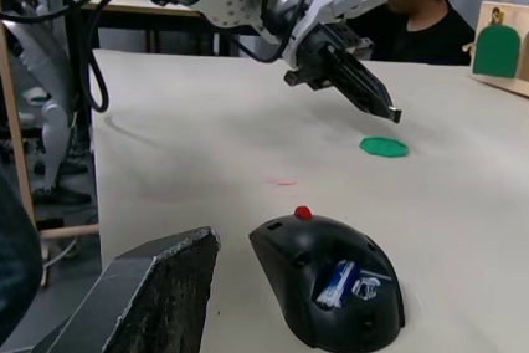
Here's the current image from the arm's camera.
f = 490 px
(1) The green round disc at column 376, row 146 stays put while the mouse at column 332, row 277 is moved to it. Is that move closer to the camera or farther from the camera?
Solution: farther
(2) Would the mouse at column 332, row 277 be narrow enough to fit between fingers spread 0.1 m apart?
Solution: yes
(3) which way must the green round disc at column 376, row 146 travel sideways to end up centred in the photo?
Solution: left
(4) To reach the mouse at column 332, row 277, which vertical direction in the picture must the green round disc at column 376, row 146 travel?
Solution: down
